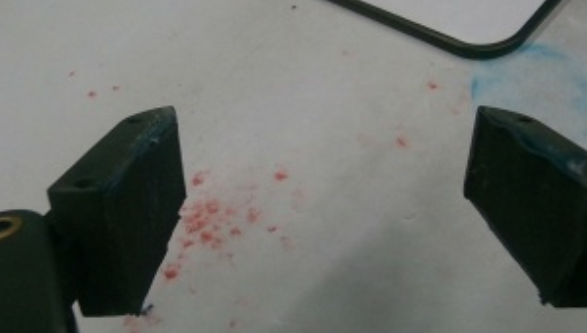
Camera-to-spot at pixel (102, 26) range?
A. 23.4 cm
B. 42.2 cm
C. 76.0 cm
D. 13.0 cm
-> A.
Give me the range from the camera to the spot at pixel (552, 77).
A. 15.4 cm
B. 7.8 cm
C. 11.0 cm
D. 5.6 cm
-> A.
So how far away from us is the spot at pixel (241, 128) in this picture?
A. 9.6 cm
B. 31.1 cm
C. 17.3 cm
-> C.
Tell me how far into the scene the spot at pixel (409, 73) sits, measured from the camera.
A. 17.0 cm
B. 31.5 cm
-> A.
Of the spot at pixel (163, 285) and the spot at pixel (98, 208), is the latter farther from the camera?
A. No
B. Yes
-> A.
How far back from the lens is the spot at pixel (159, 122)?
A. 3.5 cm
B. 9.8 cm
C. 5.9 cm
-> B.
